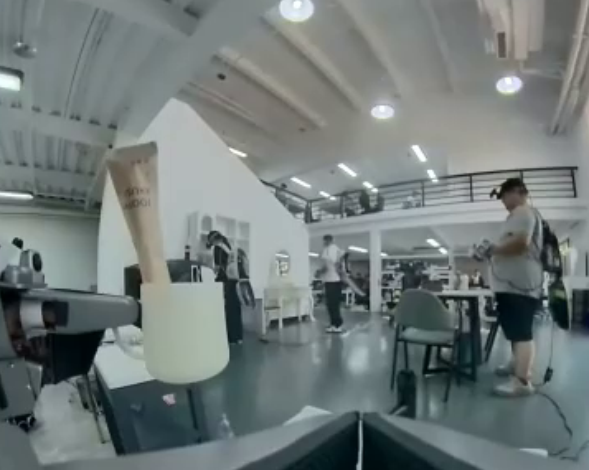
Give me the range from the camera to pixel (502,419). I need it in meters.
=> 0.84 meters
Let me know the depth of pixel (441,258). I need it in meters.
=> 6.62 meters
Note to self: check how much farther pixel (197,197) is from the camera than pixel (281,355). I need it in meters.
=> 1.28 meters
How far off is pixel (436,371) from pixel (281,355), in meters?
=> 1.73 meters
